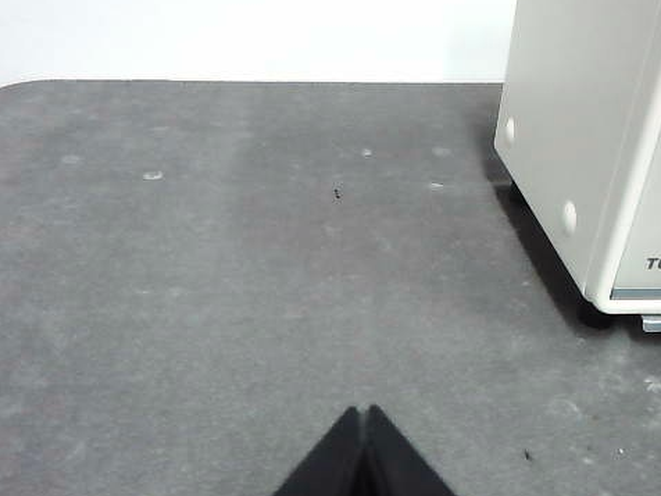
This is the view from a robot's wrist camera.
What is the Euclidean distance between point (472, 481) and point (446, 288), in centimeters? 13.8
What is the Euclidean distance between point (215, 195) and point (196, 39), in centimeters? 28.5
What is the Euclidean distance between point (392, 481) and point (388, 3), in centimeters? 65.7
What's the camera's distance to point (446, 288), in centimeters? 36.9
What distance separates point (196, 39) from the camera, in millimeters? 687
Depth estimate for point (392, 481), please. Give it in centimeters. 8.8
